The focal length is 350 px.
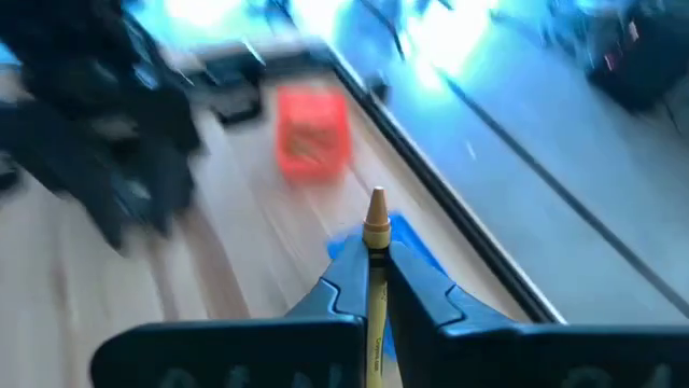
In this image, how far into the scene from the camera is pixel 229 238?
18.43 inches

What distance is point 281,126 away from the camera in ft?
1.766

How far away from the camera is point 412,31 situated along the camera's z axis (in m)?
2.640

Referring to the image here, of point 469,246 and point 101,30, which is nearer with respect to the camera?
point 101,30

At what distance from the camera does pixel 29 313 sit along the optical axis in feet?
1.245

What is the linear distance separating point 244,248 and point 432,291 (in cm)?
42.5

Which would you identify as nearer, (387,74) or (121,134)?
(121,134)

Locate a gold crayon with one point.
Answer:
[375,268]

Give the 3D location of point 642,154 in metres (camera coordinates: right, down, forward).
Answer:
(1.786, -0.245, 2.128)

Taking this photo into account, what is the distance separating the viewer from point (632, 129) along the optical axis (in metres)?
2.268

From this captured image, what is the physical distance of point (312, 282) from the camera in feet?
1.473

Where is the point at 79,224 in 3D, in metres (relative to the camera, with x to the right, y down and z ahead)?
(-0.354, 0.039, 0.448)

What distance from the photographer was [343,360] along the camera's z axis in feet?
0.118

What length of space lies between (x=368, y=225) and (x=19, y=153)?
0.188 metres

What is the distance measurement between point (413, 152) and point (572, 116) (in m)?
2.161

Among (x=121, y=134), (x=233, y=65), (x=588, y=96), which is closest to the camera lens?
(x=121, y=134)

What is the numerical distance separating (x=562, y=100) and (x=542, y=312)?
7.744 ft

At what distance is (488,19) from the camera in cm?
293.1
